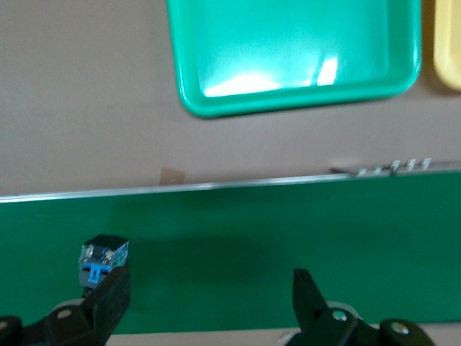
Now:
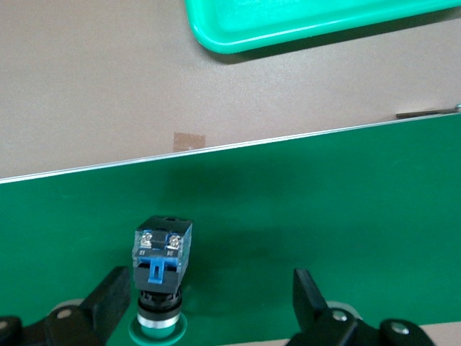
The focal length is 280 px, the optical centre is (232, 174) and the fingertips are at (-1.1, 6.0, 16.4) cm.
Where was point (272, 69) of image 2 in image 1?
[239, 127]
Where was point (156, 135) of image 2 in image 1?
[147, 168]
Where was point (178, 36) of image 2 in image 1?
[171, 97]
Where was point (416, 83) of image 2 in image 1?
[345, 145]
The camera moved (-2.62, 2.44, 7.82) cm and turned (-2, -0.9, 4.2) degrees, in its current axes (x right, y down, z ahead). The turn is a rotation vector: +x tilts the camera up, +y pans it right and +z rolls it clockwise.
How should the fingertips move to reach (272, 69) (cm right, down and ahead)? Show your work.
In image 1: (239, 127)
Lens distortion: small
Corrected for the turn = (239, 127) rotated by (2, 0.9, -4.2) degrees = (240, 116)
Parallax in y = 116 − 69 = 47 px
Pixels from centre = 116 − 174 = -58 px
Depth = (focal length × move down − pixels from centre × move ahead) / parallax = (280 × 2.44 − (-58) × 7.82) / 47 = (683.2 − (-453.56)) / 47 = 1136.76 / 47 = 24.2 cm
Right of the camera = (x − centre x) × depth / focal length = (272 − 232) × 24.2 / 280 = 3.5 cm
Down from the camera = (y − centre y) × depth / focal length = (69 − 174) × 24.2 / 280 = -9.1 cm
Offset = (right, down, depth) − fingertips = (3.5, -9.1, 24.2) − (-1.1, 6.0, 16.4) = (4.6, -15.1, 7.8) cm
Would the fingertips close on that exact spot? no
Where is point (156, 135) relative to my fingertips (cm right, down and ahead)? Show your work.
In image 1: (147, 168)
Lens distortion: small
Corrected for the turn = (147, 168) rotated by (2, 0.9, -4.2) degrees = (151, 164)
Parallax in y = 164 − 135 = 29 px
Pixels from centre = 164 − 174 = -10 px
Depth = (focal length × move down − pixels from centre × move ahead) / parallax = (280 × 2.44 − (-10) × 7.82) / 29 = (683.2 − (-78.2)) / 29 = 761.4 / 29 = 26.3 cm
Right of the camera = (x − centre x) × depth / focal length = (156 − 232) × 26.3 / 280 = -7.1 cm
Down from the camera = (y − centre y) × depth / focal length = (135 − 174) × 26.3 / 280 = -3.7 cm
Offset = (right, down, depth) − fingertips = (-7.1, -3.7, 26.3) − (-1.1, 6.0, 16.4) = (-6.0, -9.7, 9.9) cm
Would the fingertips close on that exact spot? no
